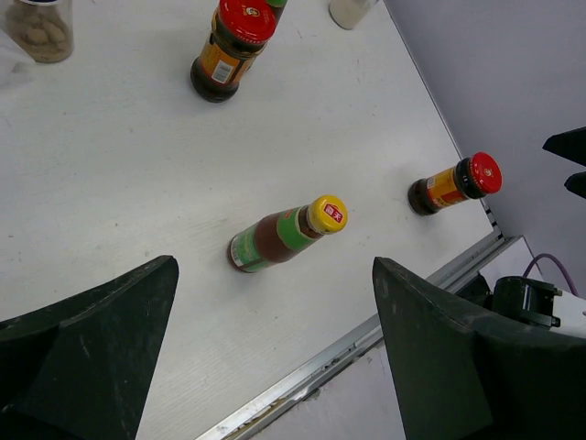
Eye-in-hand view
Checking alignment with the cap at pixel (x=328, y=213): does the arm go left or right? Use a full sentence.
Answer: To center on the cap at pixel (x=328, y=213), the arm must translate right.
Report the distance the yellow-capped bottle at pixel (x=273, y=240) lies ahead of the fingertips along the gripper's heading. Give it in mm. Use a full sentence.
Answer: To be level with the yellow-capped bottle at pixel (x=273, y=240), the gripper must still advance 129 millimetres.
Along the approach axis, how far is the cap at pixel (x=328, y=213) ahead of the jaws (mm)? Use a full sentence.
Answer: The fingertips would draw even with the cap at pixel (x=328, y=213) after a forward move of 114 millimetres.
